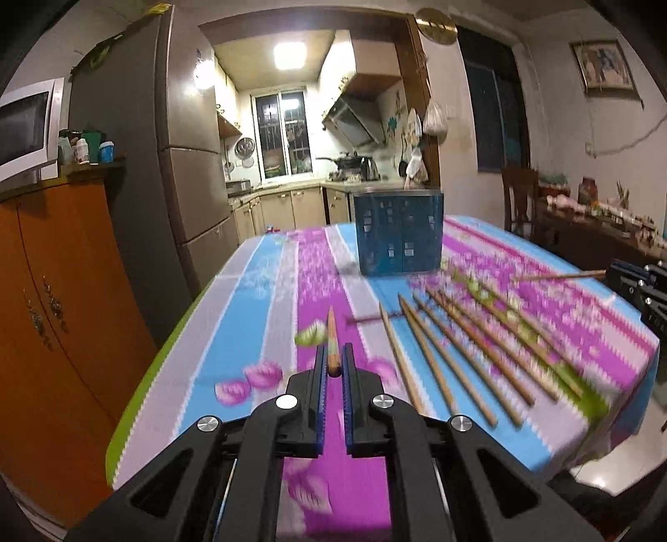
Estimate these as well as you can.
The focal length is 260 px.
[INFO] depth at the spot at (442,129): 4 feet
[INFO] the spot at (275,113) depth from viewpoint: 10 feet
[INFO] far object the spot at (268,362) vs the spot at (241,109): the spot at (241,109)
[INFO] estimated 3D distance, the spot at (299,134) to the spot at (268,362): 12 feet
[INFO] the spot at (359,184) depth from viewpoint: 6 feet
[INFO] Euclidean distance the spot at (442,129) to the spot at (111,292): 6 feet
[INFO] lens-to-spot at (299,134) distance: 11 feet
